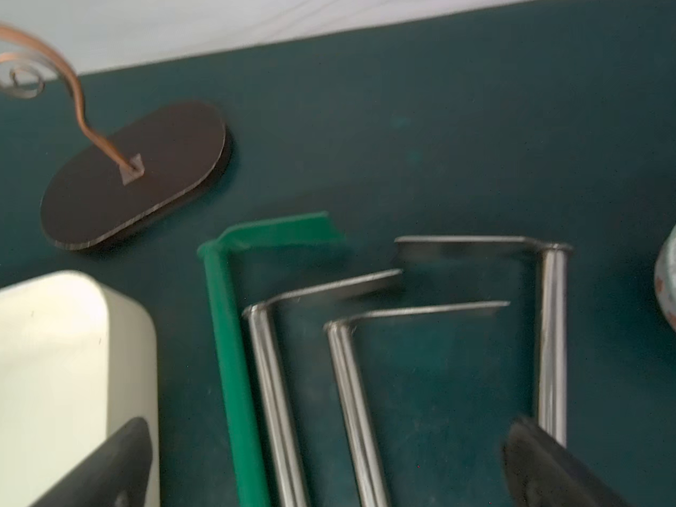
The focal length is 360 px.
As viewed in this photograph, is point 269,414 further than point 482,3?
No

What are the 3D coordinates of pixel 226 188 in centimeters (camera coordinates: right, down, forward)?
(-12.3, -6.8, 38.7)

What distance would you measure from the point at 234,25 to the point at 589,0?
419mm

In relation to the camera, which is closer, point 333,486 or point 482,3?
point 333,486

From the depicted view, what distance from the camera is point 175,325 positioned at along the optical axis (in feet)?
1.126

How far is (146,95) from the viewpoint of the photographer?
0.454m

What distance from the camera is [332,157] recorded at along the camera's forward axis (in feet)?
1.249

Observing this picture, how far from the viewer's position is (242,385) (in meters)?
0.296

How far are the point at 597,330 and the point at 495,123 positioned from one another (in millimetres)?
199

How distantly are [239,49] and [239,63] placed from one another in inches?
0.94

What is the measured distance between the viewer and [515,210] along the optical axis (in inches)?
13.19

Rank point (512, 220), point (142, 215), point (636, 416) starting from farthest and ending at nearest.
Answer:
point (142, 215), point (512, 220), point (636, 416)

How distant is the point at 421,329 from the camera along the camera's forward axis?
31.3cm

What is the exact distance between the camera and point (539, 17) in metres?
0.405

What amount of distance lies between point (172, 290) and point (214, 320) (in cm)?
7.5

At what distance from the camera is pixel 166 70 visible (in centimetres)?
46.4

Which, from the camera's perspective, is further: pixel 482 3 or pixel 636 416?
pixel 482 3

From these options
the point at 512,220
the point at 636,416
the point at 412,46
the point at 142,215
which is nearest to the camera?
the point at 636,416

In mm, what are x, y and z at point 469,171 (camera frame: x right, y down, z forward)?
(128, -76, 354)

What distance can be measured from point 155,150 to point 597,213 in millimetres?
447

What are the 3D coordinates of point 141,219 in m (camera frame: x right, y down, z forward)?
(-0.210, -0.034, 0.373)

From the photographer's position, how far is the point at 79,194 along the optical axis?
39.2 cm

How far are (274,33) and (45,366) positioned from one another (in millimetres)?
441
